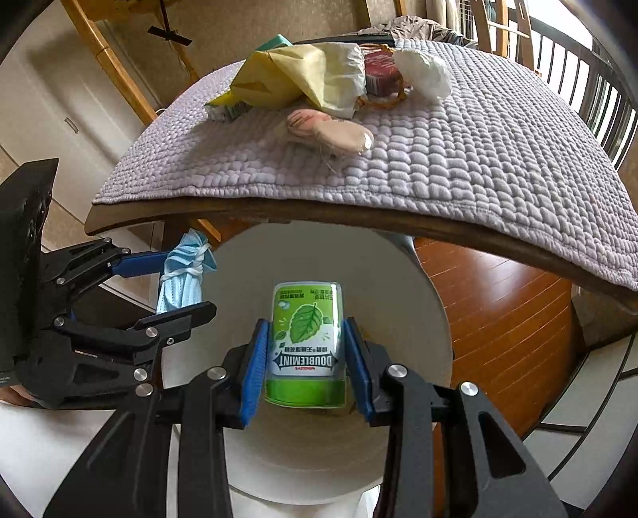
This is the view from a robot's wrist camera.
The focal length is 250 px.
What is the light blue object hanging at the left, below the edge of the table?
A disposable face mask
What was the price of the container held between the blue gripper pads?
The photo cannot show its price.
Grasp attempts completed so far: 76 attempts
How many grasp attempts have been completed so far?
76 attempts
The green Doublemint gum bottle seen at (306, 342) vs pixel (425, 107): is the first one nearer the camera?
yes
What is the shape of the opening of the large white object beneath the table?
The opening is round.
